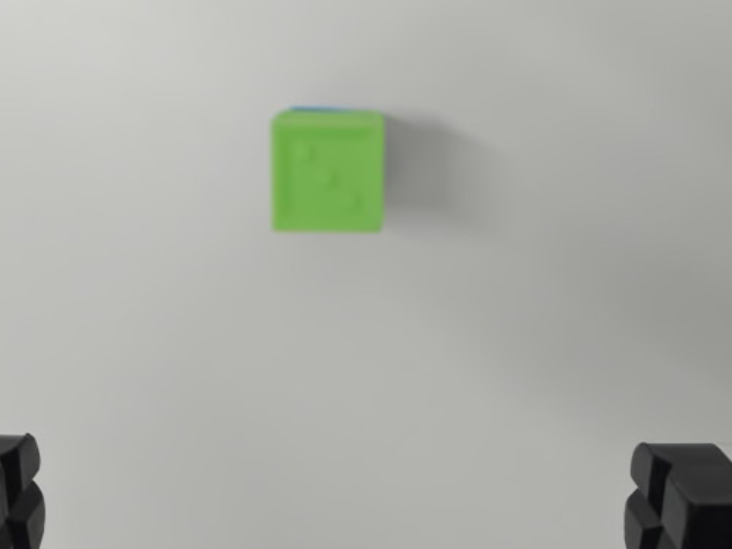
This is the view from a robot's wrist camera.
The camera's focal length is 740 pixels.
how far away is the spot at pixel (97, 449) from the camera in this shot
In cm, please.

Approximately 50.4 cm.

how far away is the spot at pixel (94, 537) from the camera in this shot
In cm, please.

It's roughly 52.4 cm from the lens.

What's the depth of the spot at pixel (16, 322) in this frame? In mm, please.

Estimated at 476 mm.

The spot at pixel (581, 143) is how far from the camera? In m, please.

0.454 m from the camera.

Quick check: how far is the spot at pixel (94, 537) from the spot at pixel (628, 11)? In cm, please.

roughly 48.8 cm

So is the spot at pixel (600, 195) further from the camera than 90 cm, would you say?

No.

